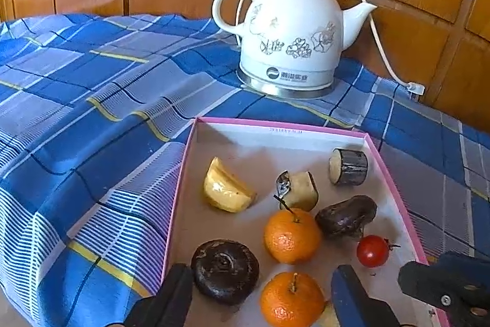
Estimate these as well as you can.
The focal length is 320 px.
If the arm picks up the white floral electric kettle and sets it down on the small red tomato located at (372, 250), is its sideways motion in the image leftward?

No

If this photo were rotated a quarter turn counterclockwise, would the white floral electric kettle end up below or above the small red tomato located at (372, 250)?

Below

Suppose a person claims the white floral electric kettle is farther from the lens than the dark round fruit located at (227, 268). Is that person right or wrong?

Right

